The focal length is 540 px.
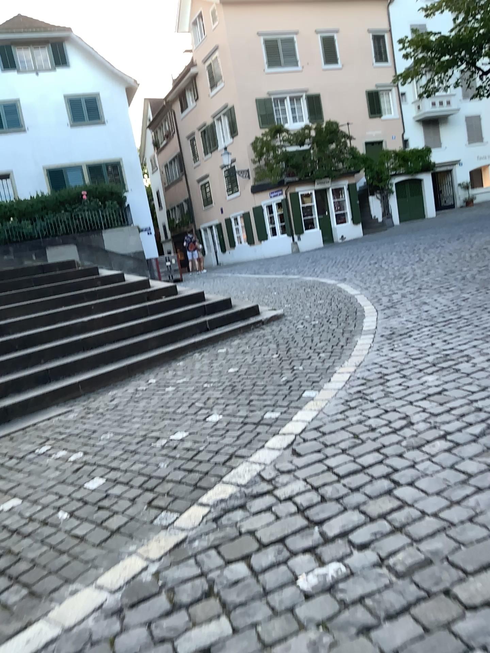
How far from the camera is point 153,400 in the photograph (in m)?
4.64

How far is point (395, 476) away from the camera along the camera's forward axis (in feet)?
8.48

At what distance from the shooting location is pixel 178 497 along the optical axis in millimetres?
2822

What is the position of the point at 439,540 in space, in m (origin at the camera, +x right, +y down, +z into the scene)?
(0.73, 0.83, 2.03)

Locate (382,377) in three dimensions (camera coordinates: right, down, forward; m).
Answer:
(1.05, 0.44, 4.11)

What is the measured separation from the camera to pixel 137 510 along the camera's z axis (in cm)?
275

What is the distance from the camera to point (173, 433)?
3.74 meters

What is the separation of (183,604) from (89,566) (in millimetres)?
561

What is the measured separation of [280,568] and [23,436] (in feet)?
9.16

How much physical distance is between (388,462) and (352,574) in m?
0.88

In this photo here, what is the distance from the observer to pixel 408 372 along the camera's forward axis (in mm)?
4098

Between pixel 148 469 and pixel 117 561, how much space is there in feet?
2.85

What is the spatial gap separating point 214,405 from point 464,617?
2750 millimetres

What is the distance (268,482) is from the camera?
281cm

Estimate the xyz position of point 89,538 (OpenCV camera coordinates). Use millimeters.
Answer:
(-727, 1031, 2561)

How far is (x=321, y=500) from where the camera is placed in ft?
8.27

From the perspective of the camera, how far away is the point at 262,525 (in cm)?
241
